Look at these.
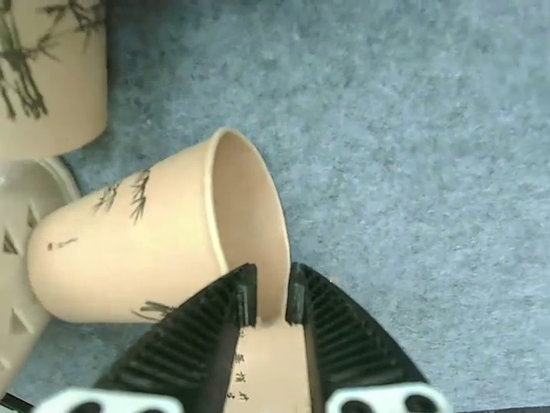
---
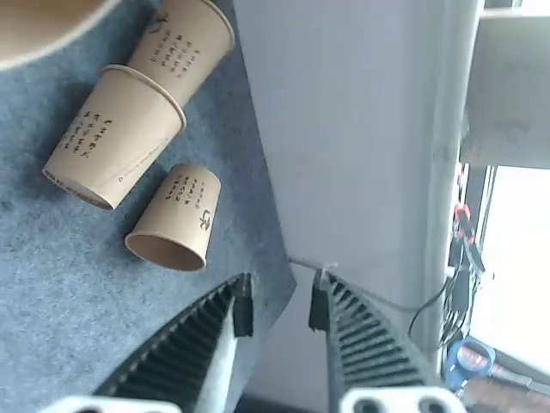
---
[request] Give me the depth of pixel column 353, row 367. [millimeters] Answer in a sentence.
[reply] From the lens, pixel column 353, row 367 is about 87 millimetres away.
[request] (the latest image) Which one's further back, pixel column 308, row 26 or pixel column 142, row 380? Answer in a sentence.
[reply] Of pixel column 308, row 26 and pixel column 142, row 380, the more remote from the camera is pixel column 308, row 26.
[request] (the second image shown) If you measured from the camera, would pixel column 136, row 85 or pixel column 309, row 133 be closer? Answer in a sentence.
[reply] Of pixel column 136, row 85 and pixel column 309, row 133, nearest the camera position is pixel column 136, row 85.
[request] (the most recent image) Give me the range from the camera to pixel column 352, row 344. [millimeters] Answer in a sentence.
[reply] The distance from the camera to pixel column 352, row 344 is 92 millimetres.
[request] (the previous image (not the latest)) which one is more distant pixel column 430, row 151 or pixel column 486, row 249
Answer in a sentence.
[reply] Between pixel column 430, row 151 and pixel column 486, row 249, the more distant from the lens is pixel column 486, row 249.
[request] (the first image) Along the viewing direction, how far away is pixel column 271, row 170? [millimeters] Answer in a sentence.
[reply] In camera coordinates, pixel column 271, row 170 has a depth of 186 millimetres.
